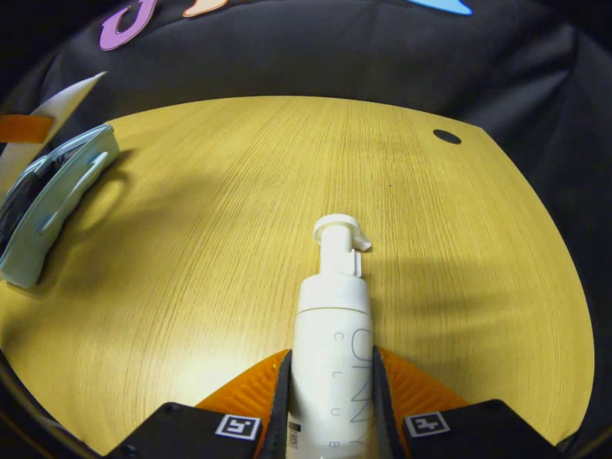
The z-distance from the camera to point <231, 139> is 14.3 inches.
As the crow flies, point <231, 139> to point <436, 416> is 16.9 inches.
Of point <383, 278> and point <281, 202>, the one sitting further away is point <281, 202>.
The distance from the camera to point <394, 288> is 7.2 inches.
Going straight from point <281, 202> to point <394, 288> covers 5.8 inches.
